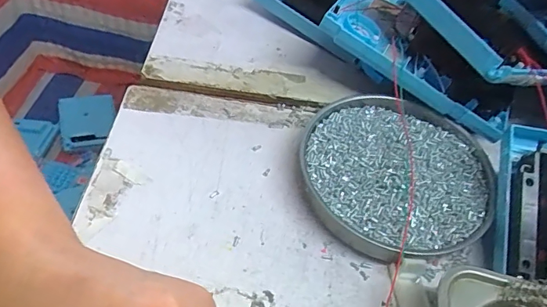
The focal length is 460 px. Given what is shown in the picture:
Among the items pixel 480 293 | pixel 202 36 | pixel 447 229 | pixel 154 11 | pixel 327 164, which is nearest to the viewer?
pixel 480 293

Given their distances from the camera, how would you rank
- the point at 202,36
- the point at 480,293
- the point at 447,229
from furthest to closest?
1. the point at 202,36
2. the point at 447,229
3. the point at 480,293

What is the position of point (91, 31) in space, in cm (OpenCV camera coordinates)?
(-47.7, -31.9, 120.4)

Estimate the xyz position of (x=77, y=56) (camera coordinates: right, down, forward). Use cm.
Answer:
(-54.5, -27.0, 128.2)

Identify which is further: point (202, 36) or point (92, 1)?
point (92, 1)

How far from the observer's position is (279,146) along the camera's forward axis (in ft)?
1.157

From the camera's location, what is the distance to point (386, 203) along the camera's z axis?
31.6 centimetres

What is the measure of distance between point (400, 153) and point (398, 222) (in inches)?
2.57

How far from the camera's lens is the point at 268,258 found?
0.293 m

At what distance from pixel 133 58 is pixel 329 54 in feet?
3.078

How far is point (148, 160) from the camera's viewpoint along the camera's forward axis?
32.8 centimetres

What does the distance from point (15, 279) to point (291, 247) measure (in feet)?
0.572

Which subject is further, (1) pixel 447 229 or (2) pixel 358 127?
(2) pixel 358 127

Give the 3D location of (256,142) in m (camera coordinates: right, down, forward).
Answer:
(-0.013, -0.008, 0.352)

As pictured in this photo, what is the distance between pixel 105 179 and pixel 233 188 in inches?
3.44

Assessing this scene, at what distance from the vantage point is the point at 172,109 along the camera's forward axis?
363 mm

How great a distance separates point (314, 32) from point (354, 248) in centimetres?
20.9

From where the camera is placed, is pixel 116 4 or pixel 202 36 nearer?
pixel 202 36

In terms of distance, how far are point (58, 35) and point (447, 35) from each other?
1174 millimetres

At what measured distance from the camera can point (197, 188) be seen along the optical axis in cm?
31.9

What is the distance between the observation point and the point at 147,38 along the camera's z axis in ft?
3.836

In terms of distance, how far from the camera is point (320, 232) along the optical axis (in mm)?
308

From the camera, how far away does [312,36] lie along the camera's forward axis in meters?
0.423
